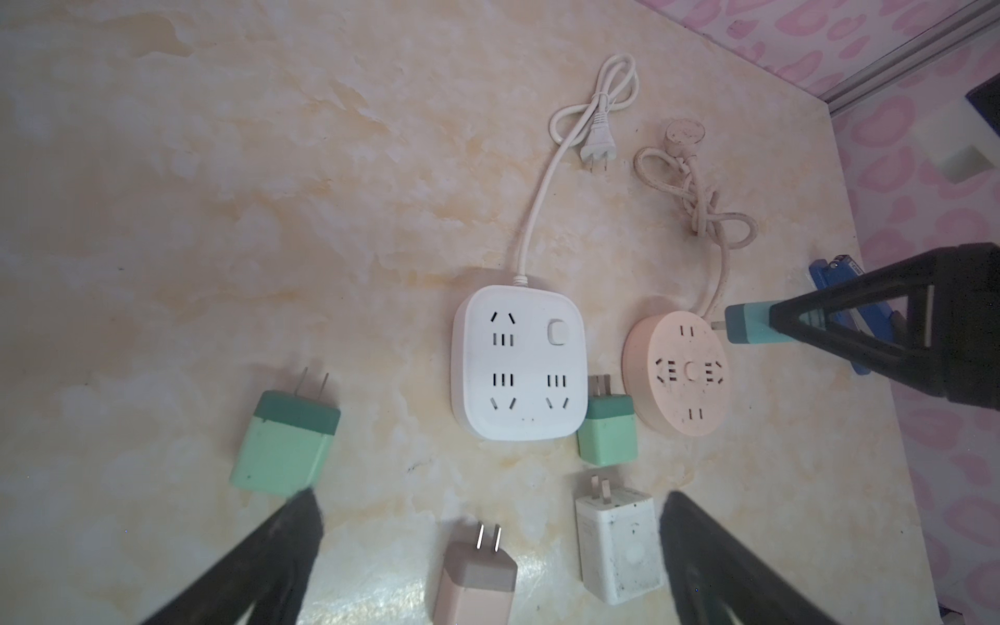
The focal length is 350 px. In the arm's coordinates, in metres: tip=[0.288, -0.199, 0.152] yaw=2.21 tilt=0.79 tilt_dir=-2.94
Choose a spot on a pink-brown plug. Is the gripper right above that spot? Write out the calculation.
Pink-brown plug: at (475, 585)
Going straight down, the gripper lands at: (392, 449)
Gap right in the picture ≈ 0.048 m
Gap up in the picture ≈ -0.070 m
Picture right, in the arm's axes = (cos(yaw), sin(yaw)) = (cos(2.21), sin(2.21)) = (-0.597, 0.803)
Picture up, in the arm's axes = (-sin(yaw), cos(yaw)) = (-0.803, -0.597)
Move = gap right · picture right + gap up · picture up = 0.048 · (-0.597, 0.803) + (-0.070) · (-0.803, -0.597) = (0.028, 0.080) m
Target = tip + move = (0.288, -0.199) + (0.028, 0.080) = (0.316, -0.119) m
Length of the move = √(0.028² + 0.080²) = 0.085 m
Lined up (within 0.02 m)? 0.085 ≥ 0.02, so no
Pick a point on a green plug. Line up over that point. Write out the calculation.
Green plug: at (284, 449)
Going straight down, the gripper lands at: (392, 449)
Gap right in the picture ≈ -0.059 m
Gap up in the picture ≈ 0.006 m
Picture right, in the arm's axes = (cos(yaw), sin(yaw)) = (cos(2.21), sin(2.21)) = (-0.597, 0.803)
Picture up, in the arm's axes = (-sin(yaw), cos(yaw)) = (-0.803, -0.597)
Move = gap right · picture right + gap up · picture up = -0.059 · (-0.597, 0.803) + 0.006 · (-0.803, -0.597) = (0.030, -0.051) m
Target = tip + move = (0.288, -0.199) + (0.030, -0.051) = (0.318, -0.250) m
Length of the move = √(0.030² + (-0.051)²) = 0.059 m
Lined up already (within 0.02 m)? 0.059 ≥ 0.02, so no
